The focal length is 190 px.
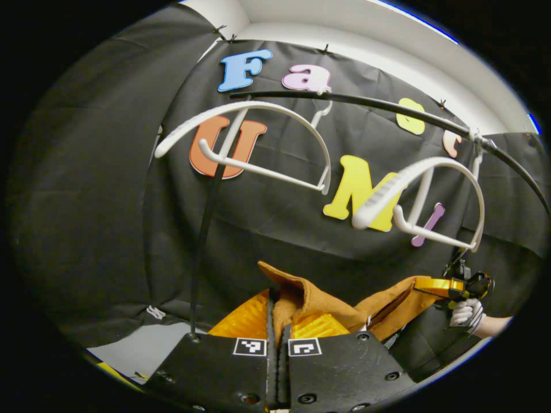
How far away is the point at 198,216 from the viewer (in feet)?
2.181

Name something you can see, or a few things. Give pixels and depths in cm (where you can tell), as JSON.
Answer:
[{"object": "black rail", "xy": [402, 110], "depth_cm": 16.6}, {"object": "brown garment", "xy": [338, 307]}]

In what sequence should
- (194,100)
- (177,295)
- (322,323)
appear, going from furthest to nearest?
(177,295) > (194,100) > (322,323)

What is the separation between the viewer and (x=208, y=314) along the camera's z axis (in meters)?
0.830

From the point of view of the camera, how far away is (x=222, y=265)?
2.358 ft

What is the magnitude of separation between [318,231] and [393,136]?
553 millimetres

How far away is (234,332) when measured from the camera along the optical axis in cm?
7.5

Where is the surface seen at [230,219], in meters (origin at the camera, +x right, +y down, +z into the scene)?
(-0.165, 0.053, 0.663)

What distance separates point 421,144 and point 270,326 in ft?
3.031

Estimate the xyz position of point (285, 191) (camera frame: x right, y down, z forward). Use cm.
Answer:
(3.4, -6.0, 64.0)

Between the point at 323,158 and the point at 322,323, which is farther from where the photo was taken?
the point at 323,158

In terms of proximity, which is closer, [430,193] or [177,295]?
[430,193]

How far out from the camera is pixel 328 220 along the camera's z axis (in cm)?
65.9

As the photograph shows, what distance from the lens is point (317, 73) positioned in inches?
23.09

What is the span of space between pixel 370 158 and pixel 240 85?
62.2 centimetres

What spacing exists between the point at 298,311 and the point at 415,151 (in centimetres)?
85.5

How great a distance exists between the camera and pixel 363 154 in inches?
24.51

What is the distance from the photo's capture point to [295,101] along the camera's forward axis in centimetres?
60.9
